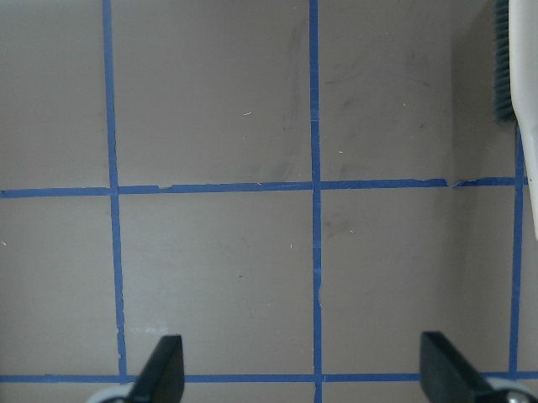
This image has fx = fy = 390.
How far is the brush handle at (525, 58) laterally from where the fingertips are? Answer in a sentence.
Relative to the jaws, the side-to-side position of the brush handle at (525, 58) is 24.3 cm right.
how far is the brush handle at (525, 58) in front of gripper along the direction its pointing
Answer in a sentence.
The approach depth from the fingertips to the brush handle at (525, 58) is about 25.4 cm.
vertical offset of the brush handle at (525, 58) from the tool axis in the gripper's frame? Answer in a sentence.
The up/down move of the end effector in its own frame that lines it up with the brush handle at (525, 58) is 17.9 cm up.
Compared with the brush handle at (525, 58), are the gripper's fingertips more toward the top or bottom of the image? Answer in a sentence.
The gripper's fingertips are closer to the bottom edge than the brush handle at (525, 58).
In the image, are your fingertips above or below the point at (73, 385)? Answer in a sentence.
The fingertips appear above the point at (73, 385) in the image.
